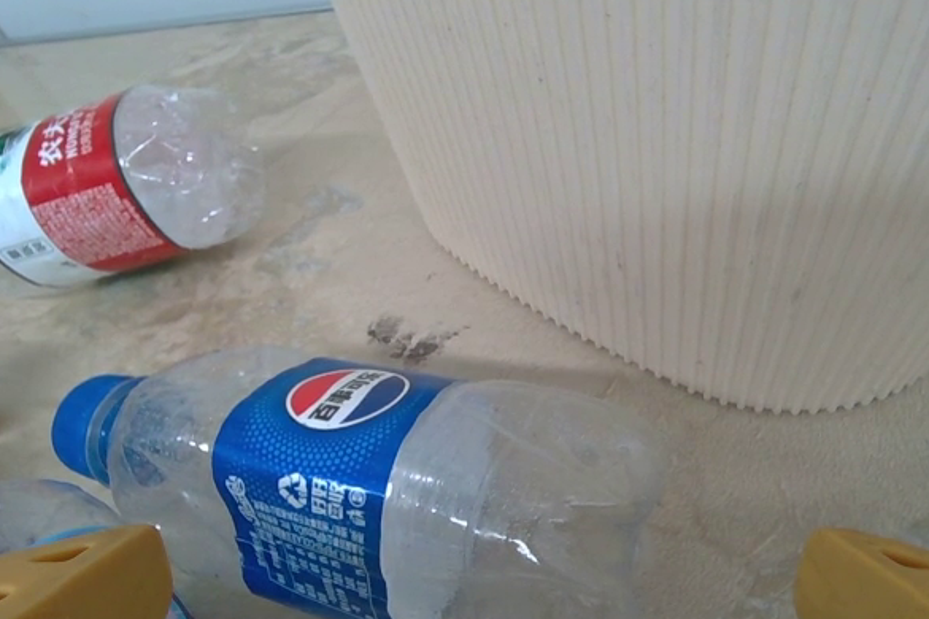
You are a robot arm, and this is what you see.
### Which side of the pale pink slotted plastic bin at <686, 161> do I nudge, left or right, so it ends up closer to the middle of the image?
right

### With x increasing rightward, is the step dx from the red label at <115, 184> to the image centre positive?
yes

